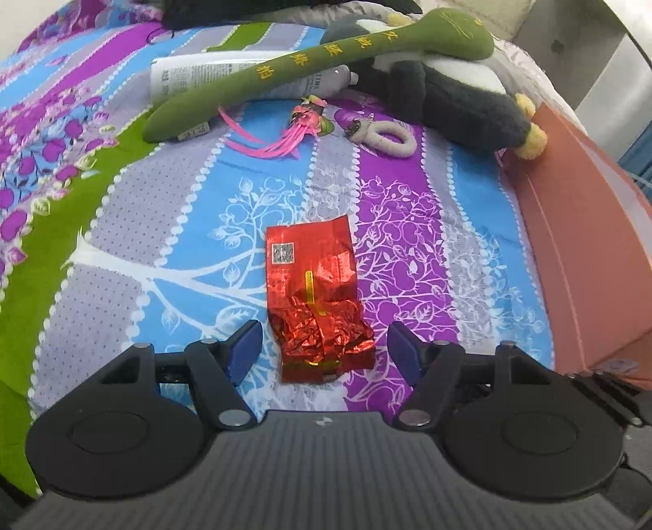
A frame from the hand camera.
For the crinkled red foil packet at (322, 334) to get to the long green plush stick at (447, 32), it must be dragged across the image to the right.
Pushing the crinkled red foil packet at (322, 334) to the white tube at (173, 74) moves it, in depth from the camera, farther
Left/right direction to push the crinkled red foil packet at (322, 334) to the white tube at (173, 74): left.
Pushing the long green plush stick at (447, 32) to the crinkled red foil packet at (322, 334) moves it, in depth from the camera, closer
